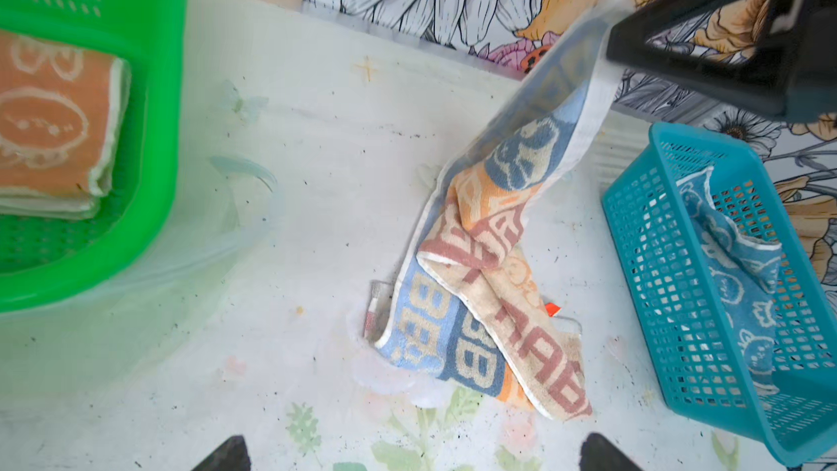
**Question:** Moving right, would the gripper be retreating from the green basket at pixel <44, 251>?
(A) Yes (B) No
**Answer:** A

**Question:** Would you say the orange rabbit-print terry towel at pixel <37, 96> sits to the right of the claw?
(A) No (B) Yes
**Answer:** A

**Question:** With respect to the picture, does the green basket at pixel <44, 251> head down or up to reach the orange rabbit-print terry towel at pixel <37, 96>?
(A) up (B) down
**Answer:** A

